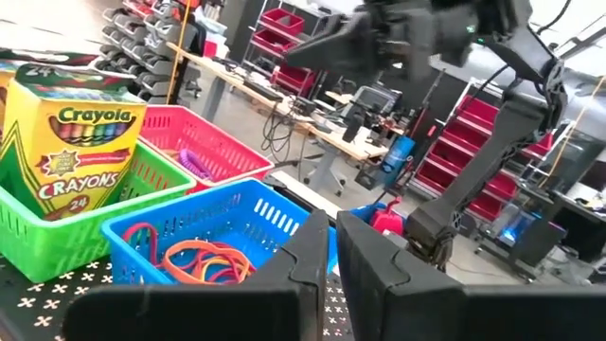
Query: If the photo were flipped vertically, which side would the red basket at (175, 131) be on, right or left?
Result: Left
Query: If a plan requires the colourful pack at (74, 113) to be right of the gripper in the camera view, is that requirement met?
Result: No
